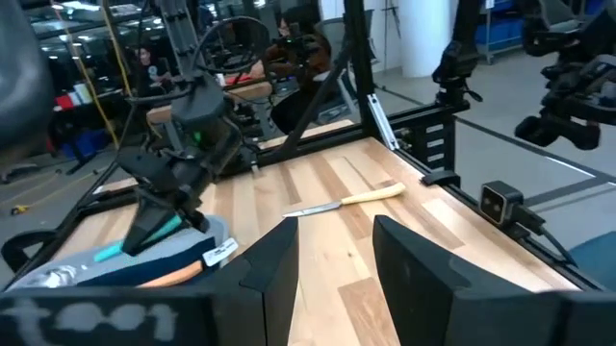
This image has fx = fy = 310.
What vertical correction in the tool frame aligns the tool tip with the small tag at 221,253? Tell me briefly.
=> Around 0.204 m down, I think.
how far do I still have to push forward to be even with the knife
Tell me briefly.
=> 0.403 m.
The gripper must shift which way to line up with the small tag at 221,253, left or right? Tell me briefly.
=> Left, judging by the image.
